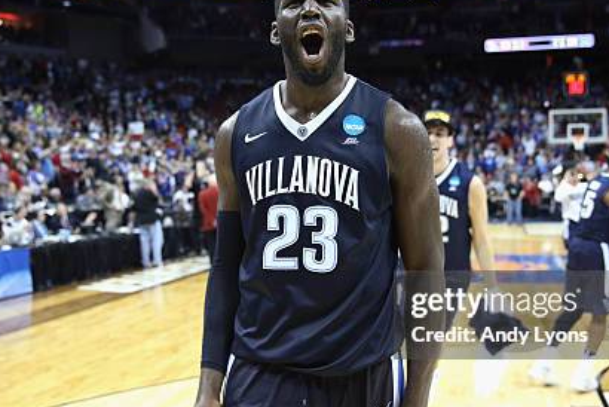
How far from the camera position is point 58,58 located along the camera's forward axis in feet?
82.3

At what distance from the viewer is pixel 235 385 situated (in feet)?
5.88

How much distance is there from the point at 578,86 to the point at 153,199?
13779 millimetres

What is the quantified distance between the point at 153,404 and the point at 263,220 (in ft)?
12.7

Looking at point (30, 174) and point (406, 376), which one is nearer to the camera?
point (406, 376)

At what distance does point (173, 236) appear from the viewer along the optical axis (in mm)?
13464

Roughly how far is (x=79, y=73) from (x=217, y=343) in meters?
24.0

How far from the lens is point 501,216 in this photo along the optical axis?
20812 millimetres

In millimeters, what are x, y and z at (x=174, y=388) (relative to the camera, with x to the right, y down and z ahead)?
(-1037, 1476, 5635)

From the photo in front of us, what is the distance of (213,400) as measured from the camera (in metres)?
1.80

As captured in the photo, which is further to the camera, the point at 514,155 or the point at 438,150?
the point at 514,155

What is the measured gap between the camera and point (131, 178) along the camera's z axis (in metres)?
13.7

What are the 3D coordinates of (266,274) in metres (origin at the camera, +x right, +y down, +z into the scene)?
(-0.09, 0.17, 1.75)

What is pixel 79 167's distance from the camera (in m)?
15.4

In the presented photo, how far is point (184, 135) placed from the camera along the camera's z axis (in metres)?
24.3

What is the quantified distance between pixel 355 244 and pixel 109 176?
14.0 meters

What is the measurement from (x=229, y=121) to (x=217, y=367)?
66 cm

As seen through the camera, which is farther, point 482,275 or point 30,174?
point 30,174

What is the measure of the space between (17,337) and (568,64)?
25.8m

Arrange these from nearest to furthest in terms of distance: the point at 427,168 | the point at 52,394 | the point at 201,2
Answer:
1. the point at 427,168
2. the point at 52,394
3. the point at 201,2

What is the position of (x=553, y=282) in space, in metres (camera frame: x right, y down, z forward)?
(1.85, 0.59, 5.23)

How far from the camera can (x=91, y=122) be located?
69.2 feet

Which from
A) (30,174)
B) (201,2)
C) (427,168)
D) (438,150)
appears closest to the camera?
(427,168)
